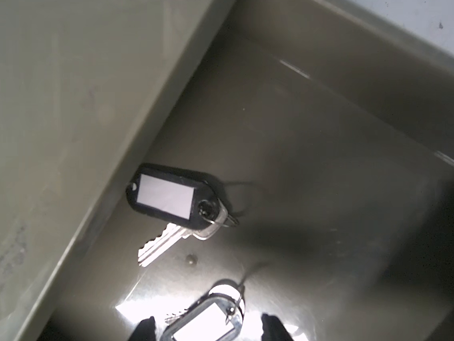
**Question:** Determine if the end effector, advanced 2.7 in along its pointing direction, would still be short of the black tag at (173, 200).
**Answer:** No.

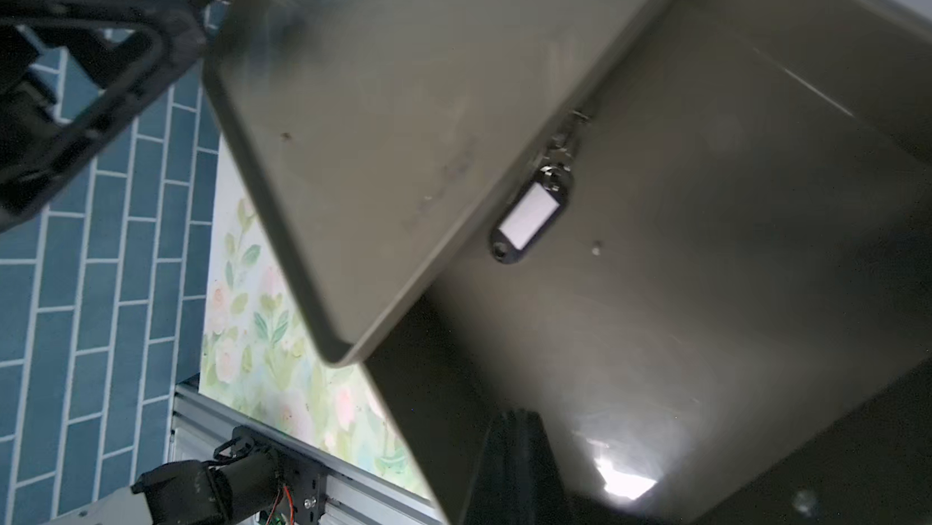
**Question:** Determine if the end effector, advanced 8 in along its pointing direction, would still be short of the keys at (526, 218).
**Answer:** No.

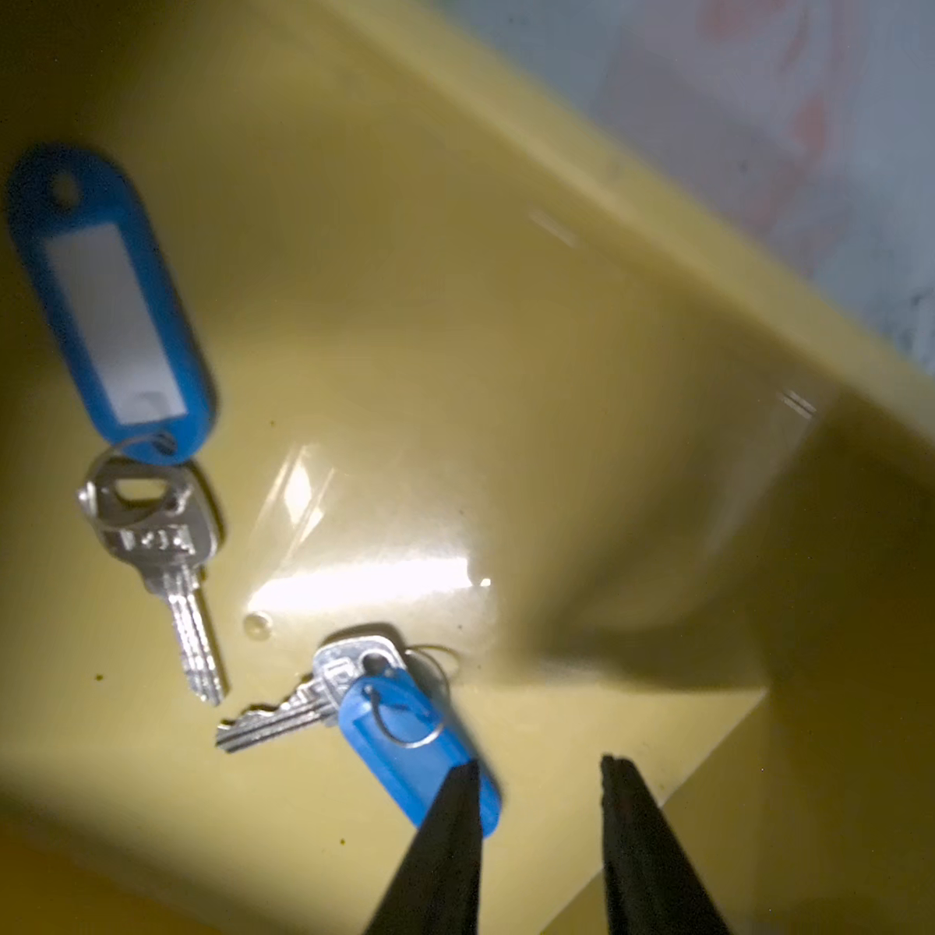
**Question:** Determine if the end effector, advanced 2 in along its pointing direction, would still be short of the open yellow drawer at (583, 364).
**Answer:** No.

